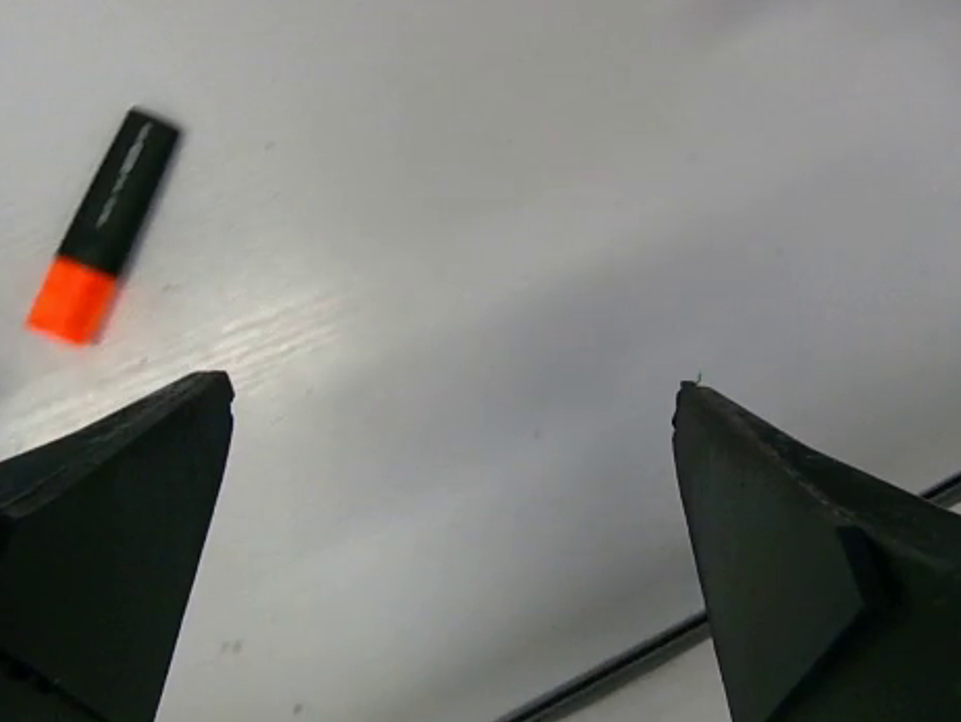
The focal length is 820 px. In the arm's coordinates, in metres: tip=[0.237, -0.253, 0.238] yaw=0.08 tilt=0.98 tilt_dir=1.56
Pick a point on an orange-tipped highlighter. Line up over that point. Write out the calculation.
Orange-tipped highlighter: at (80, 286)
Where the gripper would land: (398, 386)
Gap right in the picture ≈ -0.135 m
Gap up in the picture ≈ 0.041 m
Picture right, in the arm's axes = (cos(yaw), sin(yaw)) = (cos(0.08), sin(0.08)) = (0.997, 0.080)
Picture up, in the arm's axes = (-sin(yaw), cos(yaw)) = (-0.080, 0.997)
Move = gap right · picture right + gap up · picture up = -0.135 · (0.997, 0.080) + 0.041 · (-0.080, 0.997) = (-0.138, 0.030) m
New position = tip + move = (0.237, -0.253) + (-0.138, 0.030) = (0.099, -0.223) m
Length of the move = √((-0.138)² + 0.030²) = 0.141 m
Lined up before the move (within 0.02 m)? 0.141 ≥ 0.02, so no
